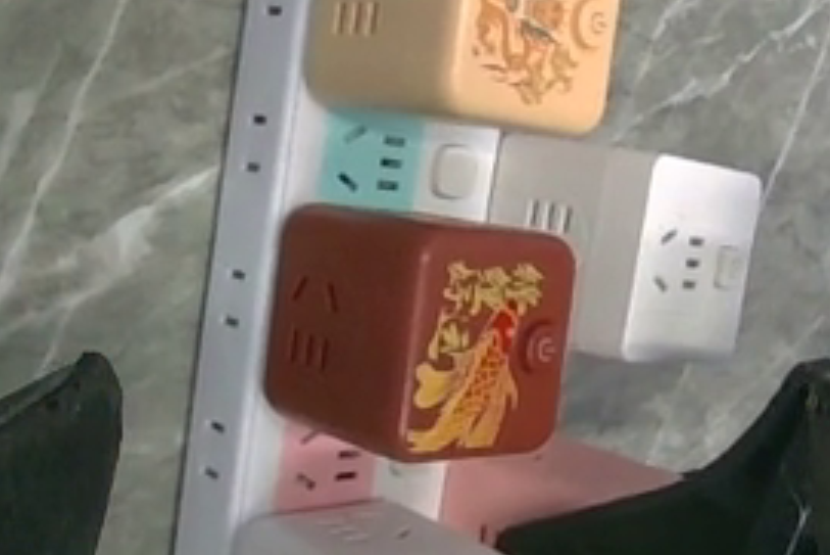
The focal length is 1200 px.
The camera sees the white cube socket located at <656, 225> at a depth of 0.334 metres.
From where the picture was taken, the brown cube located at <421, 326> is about 0.275 metres away.
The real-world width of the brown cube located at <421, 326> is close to 0.074 metres.
